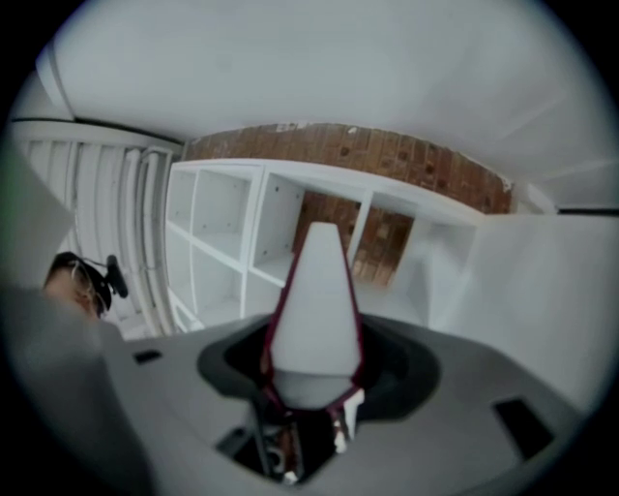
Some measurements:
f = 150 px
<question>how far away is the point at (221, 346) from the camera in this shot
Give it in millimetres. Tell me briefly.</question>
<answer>Approximately 54 millimetres.</answer>
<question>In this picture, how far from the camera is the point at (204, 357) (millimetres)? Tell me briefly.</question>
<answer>Estimated at 45 millimetres.</answer>
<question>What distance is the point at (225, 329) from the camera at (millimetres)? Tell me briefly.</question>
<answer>Around 68 millimetres.</answer>
